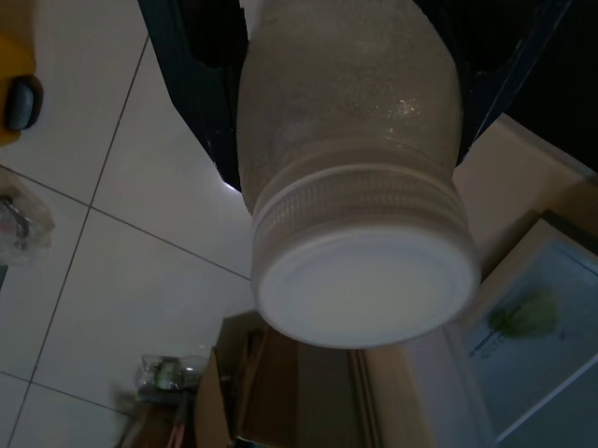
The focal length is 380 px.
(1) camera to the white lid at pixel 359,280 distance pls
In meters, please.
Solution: 0.064
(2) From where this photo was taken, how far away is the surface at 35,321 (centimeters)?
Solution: 90.1
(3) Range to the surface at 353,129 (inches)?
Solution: 2.5
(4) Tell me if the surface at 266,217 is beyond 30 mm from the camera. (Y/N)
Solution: Y.
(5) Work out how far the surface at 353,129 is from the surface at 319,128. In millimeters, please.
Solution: 6
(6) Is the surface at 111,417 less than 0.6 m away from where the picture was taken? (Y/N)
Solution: N.
